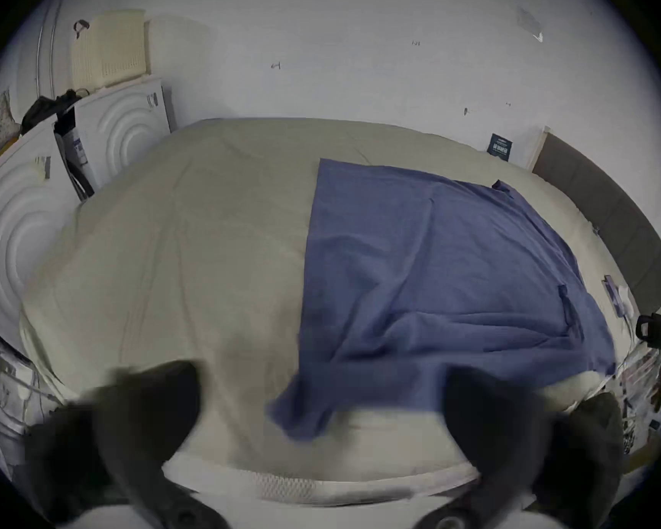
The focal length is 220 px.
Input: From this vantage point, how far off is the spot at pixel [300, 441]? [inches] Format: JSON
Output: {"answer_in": 5.3}
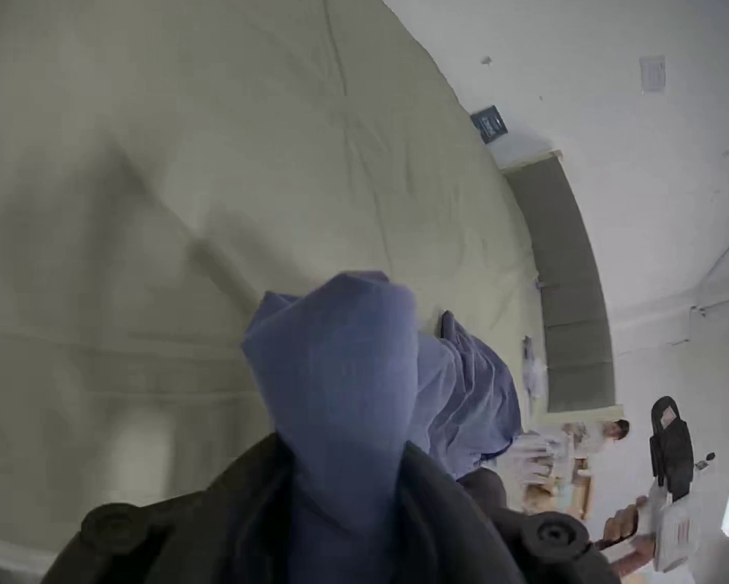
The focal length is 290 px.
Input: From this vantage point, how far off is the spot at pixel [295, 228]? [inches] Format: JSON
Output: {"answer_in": 7.0}
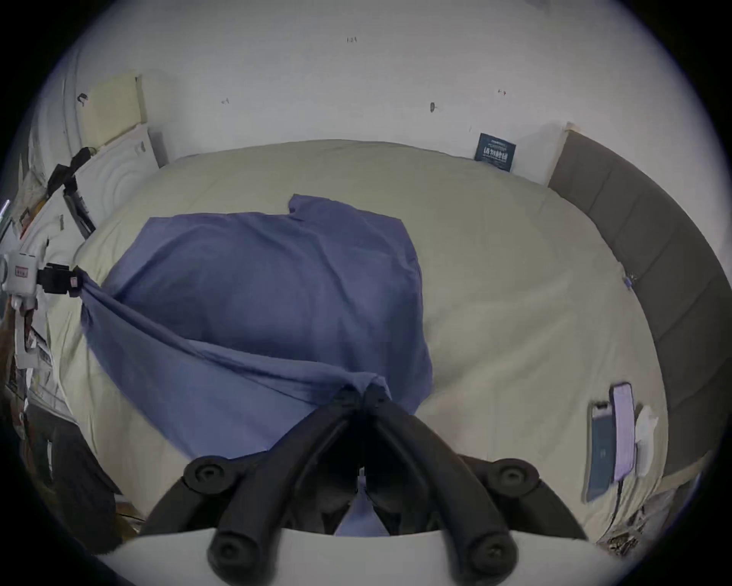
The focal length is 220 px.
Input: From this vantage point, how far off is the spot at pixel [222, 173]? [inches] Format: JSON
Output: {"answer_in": 20.8}
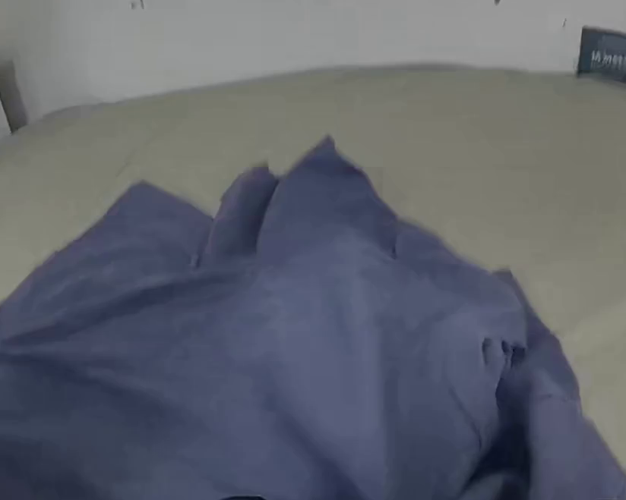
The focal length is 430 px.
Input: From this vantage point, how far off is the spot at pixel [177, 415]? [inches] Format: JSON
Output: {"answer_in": 9.6}
